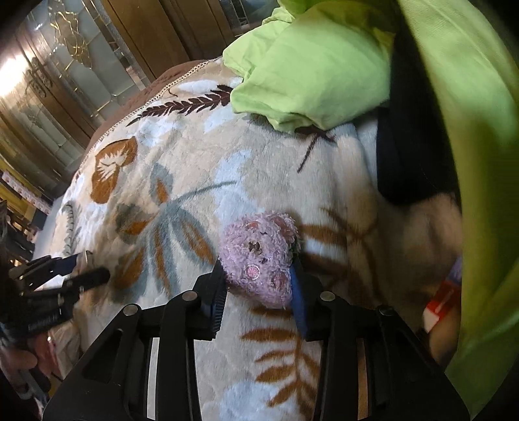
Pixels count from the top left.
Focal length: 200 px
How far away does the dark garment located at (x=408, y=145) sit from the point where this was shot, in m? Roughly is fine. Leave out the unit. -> 0.10
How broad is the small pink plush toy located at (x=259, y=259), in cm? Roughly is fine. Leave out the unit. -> 4
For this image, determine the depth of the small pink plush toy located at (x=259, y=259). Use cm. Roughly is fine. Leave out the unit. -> 10
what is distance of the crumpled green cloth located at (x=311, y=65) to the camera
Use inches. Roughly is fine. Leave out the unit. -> 4
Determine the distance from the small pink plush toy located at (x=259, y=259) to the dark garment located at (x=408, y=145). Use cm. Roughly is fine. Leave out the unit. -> 12
